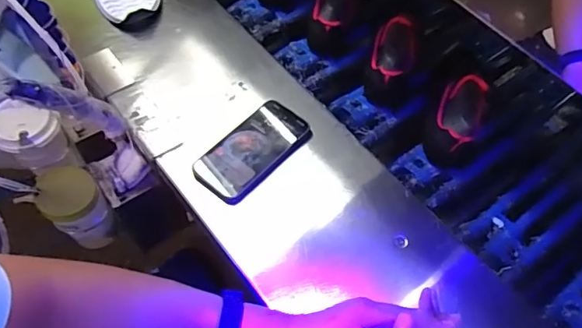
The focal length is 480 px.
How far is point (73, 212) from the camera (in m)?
0.654
